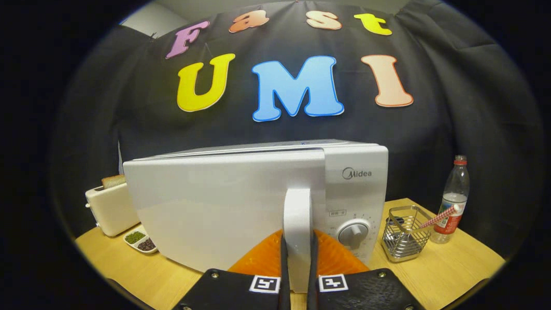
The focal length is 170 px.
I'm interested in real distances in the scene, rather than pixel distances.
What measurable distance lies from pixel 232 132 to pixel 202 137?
14.1 cm

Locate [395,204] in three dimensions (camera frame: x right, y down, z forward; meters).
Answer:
(0.394, 0.187, 0.440)

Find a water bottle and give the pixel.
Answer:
(451, 199)

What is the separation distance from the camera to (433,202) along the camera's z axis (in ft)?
1.44

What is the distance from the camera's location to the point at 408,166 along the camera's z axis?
47.9 cm

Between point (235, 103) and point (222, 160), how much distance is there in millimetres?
565

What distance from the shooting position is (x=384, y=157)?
14.5cm

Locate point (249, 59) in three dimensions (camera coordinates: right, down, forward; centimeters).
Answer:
(-13.5, -48.8, 64.1)

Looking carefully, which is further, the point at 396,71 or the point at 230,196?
the point at 396,71

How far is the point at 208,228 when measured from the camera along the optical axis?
0.16 metres

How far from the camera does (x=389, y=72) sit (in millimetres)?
499

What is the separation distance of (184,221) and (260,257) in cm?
13.5

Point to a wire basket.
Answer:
(404, 234)

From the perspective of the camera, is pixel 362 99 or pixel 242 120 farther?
pixel 242 120

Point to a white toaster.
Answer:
[111,208]

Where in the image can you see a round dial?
(353, 233)

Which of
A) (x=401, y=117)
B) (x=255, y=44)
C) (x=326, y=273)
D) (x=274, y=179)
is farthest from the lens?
(x=255, y=44)

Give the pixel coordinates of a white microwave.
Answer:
(212, 205)

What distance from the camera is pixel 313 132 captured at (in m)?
0.59

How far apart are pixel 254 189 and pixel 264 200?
1.4cm

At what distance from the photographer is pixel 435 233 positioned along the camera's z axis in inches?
8.10

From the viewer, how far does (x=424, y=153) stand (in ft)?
1.49
